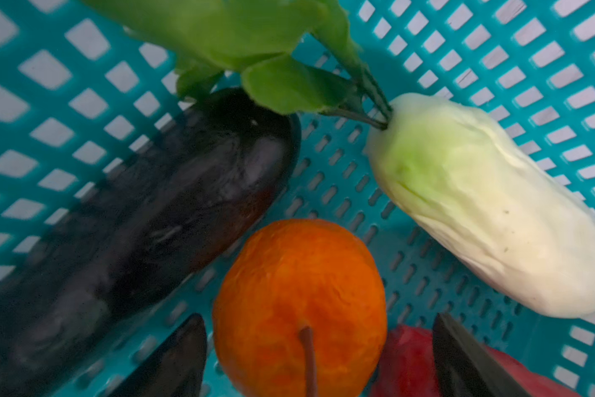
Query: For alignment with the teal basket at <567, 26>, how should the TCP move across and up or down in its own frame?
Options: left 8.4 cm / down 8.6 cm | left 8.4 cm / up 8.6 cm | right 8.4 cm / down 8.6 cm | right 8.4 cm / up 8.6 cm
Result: right 8.4 cm / up 8.6 cm
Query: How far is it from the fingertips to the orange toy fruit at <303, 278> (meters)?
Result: 0.023 m
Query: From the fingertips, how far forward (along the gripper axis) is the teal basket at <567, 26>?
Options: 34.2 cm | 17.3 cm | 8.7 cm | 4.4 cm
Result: 4.4 cm
